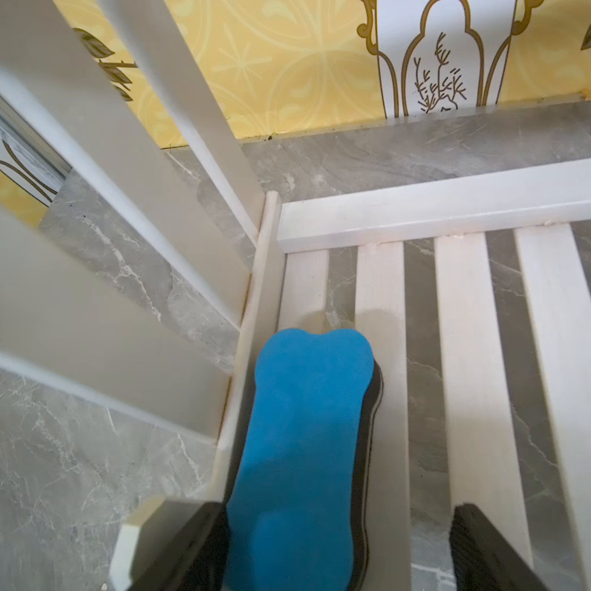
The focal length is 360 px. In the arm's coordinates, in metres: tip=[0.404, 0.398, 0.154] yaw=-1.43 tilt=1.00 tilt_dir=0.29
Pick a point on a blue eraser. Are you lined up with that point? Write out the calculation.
Blue eraser: pixel (296, 505)
Going straight down, the gripper lands at: (335, 523)
Gap right in the picture: about -0.008 m
Gap up in the picture: about 0.004 m
Picture right, in the arm's axes = (cos(yaw), sin(yaw)) = (cos(-1.43), sin(-1.43)) = (0.140, -0.990)
Picture up, in the arm's axes = (-sin(yaw), cos(yaw)) = (0.990, 0.140)
Move = gap right * picture right + gap up * picture up = -0.008 * (0.140, -0.990) + 0.004 * (0.990, 0.140) = (0.003, 0.008) m
New position = tip + move = (0.404, 0.398) + (0.003, 0.008) = (0.407, 0.406) m
Length of the move = sqrt(0.003^2 + 0.008^2) = 0.009 m
Lined up (within 0.02 m)? 0.009 < 0.02, so yes
